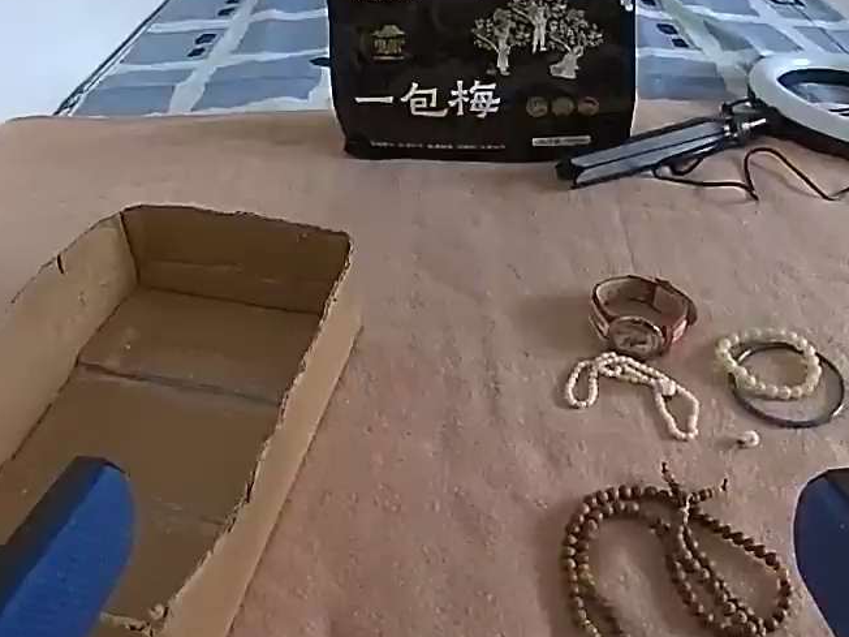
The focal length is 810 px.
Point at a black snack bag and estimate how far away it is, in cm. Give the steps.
Location: (442, 63)
Edge pixels: (331, 65), (633, 65)
Size in pixels = 633 - 331 = 302 px
Actual size ≈ 23.5 cm
Depth = focal length * actual size / size in pixels = 810 * 23.5 / 302 = 63.0 cm
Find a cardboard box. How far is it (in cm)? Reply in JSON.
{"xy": [181, 344], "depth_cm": 45.7}
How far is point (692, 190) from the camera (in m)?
0.61
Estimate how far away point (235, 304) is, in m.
0.49
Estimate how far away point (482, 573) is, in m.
0.34
